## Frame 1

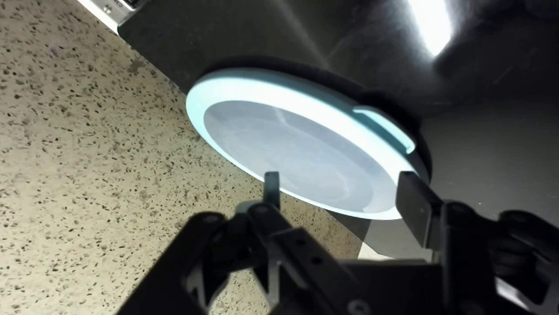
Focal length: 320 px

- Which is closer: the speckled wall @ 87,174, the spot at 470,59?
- It looks like the spot at 470,59 is nearer.
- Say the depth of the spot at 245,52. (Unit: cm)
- I'd estimate 19.8 centimetres.
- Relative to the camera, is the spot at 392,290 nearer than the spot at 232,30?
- yep
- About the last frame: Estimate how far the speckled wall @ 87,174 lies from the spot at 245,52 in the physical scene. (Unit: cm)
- I get 17.5 centimetres.
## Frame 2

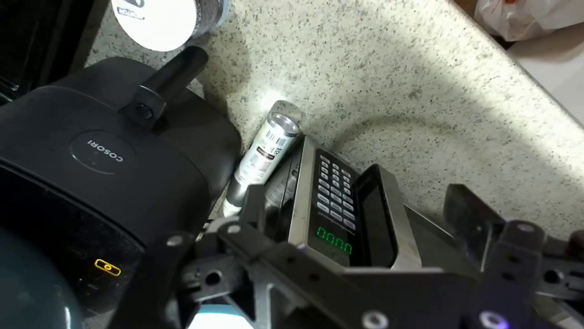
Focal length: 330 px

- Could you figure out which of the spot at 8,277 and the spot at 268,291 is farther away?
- It would be the spot at 8,277.
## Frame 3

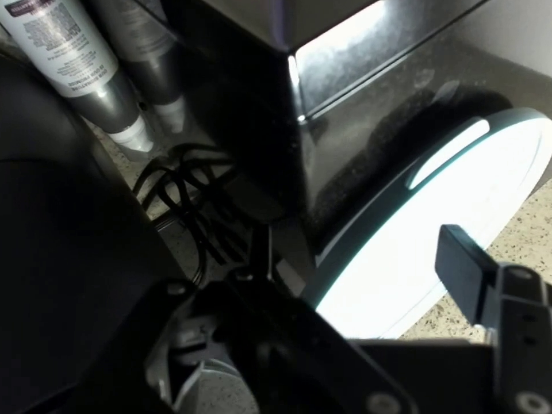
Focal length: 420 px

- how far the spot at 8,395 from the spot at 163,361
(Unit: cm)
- Somewhere around 7.7 centimetres.
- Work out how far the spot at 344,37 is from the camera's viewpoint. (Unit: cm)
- 11.9 centimetres from the camera.
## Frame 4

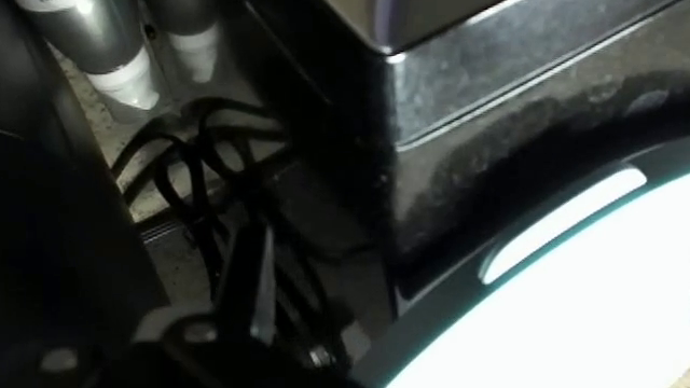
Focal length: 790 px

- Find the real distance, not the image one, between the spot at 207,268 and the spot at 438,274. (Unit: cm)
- Estimated: 28.5 centimetres.
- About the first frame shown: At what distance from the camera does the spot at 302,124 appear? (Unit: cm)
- Looks like 24.1 centimetres.
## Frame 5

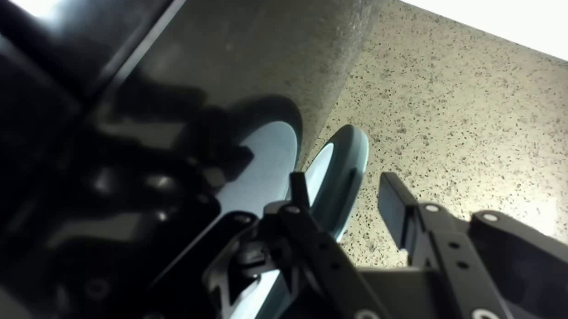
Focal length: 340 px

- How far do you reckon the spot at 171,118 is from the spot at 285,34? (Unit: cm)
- Estimated: 6.3 centimetres.
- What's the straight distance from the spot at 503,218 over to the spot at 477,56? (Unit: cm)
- They're about 43.2 centimetres apart.
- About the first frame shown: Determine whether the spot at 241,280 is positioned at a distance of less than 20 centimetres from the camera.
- nope
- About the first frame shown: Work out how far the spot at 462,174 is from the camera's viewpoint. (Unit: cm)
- The depth is 21.8 centimetres.
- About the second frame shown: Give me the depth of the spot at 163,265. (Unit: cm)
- That's 9.7 centimetres.
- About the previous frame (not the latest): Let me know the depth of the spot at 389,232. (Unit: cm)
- Depth: 18.2 centimetres.
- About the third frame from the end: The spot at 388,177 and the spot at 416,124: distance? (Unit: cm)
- Close to 2.6 centimetres.
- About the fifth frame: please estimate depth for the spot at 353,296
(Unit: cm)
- Its depth is about 7.5 centimetres.
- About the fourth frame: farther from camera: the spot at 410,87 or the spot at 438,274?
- The spot at 438,274, by depth.
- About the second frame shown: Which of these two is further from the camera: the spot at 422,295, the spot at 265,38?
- the spot at 265,38
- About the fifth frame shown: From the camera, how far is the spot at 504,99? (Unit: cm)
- Approximately 43.9 centimetres.
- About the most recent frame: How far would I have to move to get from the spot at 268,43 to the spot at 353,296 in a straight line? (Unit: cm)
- Just about 7.6 centimetres.
